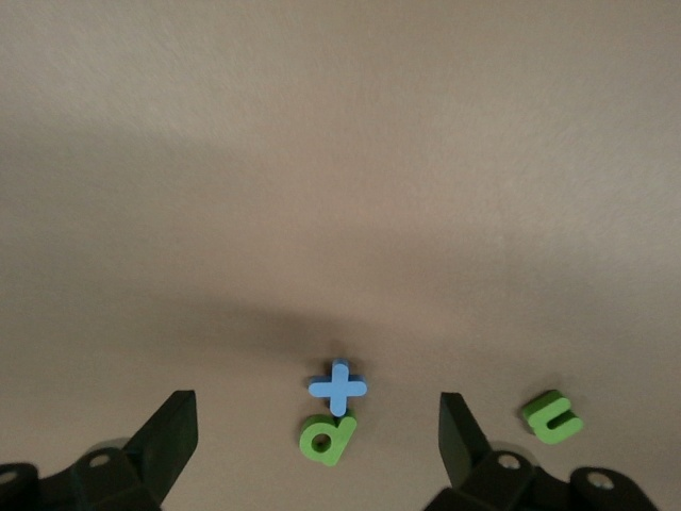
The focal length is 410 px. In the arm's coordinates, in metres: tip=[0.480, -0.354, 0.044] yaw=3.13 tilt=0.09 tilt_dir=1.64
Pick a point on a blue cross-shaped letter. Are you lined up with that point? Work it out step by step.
Blue cross-shaped letter: pixel (338, 388)
Where the gripper would land: (323, 360)
Error right in the picture ≈ 0.007 m
Error up in the picture ≈ -0.013 m
Picture right, in the arm's axes = (cos(yaw), sin(yaw)) = (cos(3.13), sin(3.13)) = (-1.000, 0.012)
Picture up, in the arm's axes = (-sin(yaw), cos(yaw)) = (-0.012, -1.000)
Move = error right * picture right + error up * picture up = 0.007 * (-1.000, 0.012) + (-0.013) * (-0.012, -1.000) = (-0.007, 0.013) m
Goal = tip + move = (0.480, -0.354) + (-0.007, 0.013) = (0.473, -0.341) m
Distance to move = sqrt((-0.007)^2 + 0.013^2) = 0.015 m
Lined up (within 0.02 m)? 0.015 < 0.02, so yes
